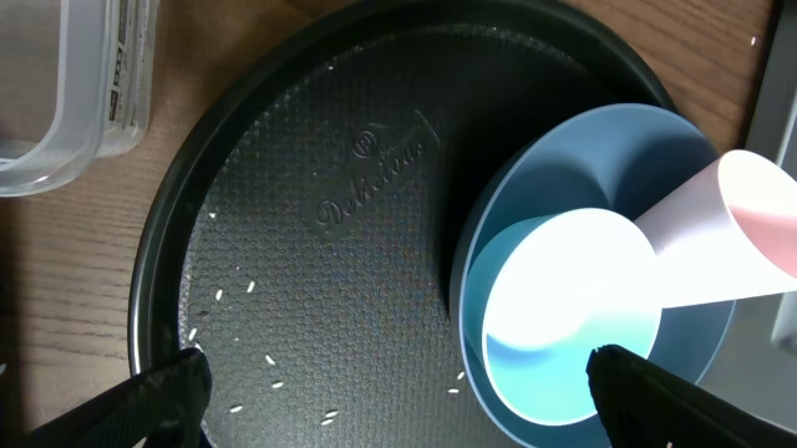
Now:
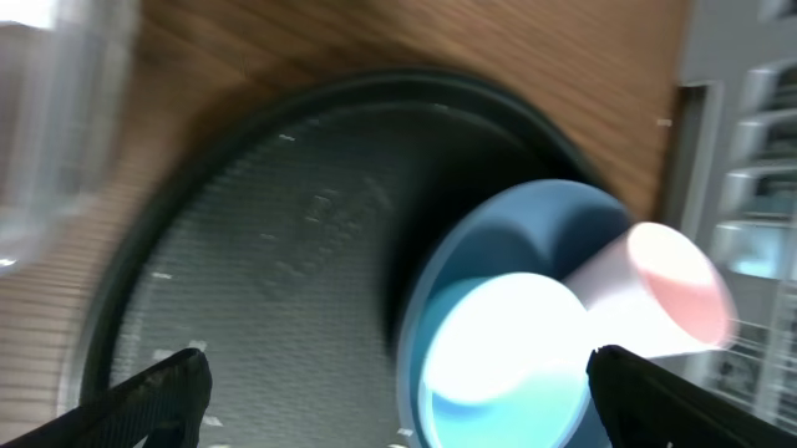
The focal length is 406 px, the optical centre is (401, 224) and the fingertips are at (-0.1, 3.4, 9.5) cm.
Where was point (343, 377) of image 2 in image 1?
[396, 320]
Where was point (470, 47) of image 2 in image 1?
out of view
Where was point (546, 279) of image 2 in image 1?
[615, 215]
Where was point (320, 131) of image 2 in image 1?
[364, 59]
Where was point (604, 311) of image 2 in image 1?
[682, 249]
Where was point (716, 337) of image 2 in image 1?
out of view
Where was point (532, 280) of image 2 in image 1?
[599, 217]
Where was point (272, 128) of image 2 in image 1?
[312, 57]
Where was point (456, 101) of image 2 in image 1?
[511, 22]
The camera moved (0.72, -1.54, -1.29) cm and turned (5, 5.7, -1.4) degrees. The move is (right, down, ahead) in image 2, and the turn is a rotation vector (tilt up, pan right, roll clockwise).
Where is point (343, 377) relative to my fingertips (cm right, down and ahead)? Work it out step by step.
In image 1: (396, 320)
Lens distortion: small
Corrected for the turn = (396, 320) rotated by (-5, -5.7, 1.4) degrees = (352, 358)
Shift in y = 358 − 377 = -19 px
Pixels from centre = 358 − 224 = 134 px
Depth = (focal length × move down − pixels from centre × move ahead) ÷ shift = (406 × (-1.54) − 134 × (-1.29)) ÷ (-19) = (-625.24 − (-172.86)) ÷ (-19) = -452.38 ÷ (-19) = 23.8 cm
Right of the camera = (x − centre x) × depth ÷ focal length = (343 − 401) × 23.8 ÷ 406 = -3.4 cm
Down from the camera = (y − centre y) × depth ÷ focal length = (377 − 224) × 23.8 ÷ 406 = 9.0 cm
Offset = (right, down, depth) − fingertips = (-3.4, 9.0, 23.8) − (-0.1, 3.4, 9.5) = (-3.3, 5.6, 14.3) cm
Between the fingers? no
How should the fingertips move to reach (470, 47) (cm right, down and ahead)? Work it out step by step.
In image 1: out of view, so can't triangulate
Depth by eye ≈ 26.2 cm
Right of the camera = (x − centre x) × depth ÷ focal length = (470 − 401) × 26.2 ÷ 406 = 4.5 cm
Down from the camera = (y − centre y) × depth ÷ focal length = (47 − 224) × 26.2 ÷ 406 = -11.4 cm
Offset = (right, down, depth) − fingertips = (4.5, -11.4, 26.2) − (-0.1, 3.4, 9.5) = (4.6, -14.8, 16.7) cm
Between the fingers? no
